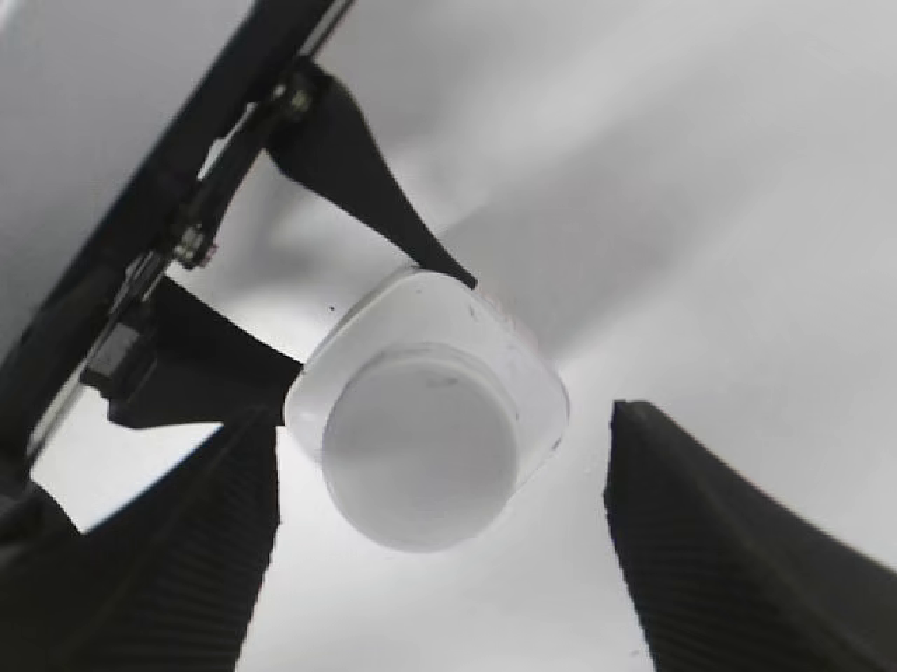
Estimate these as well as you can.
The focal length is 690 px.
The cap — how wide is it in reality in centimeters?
About 3.8 centimeters.
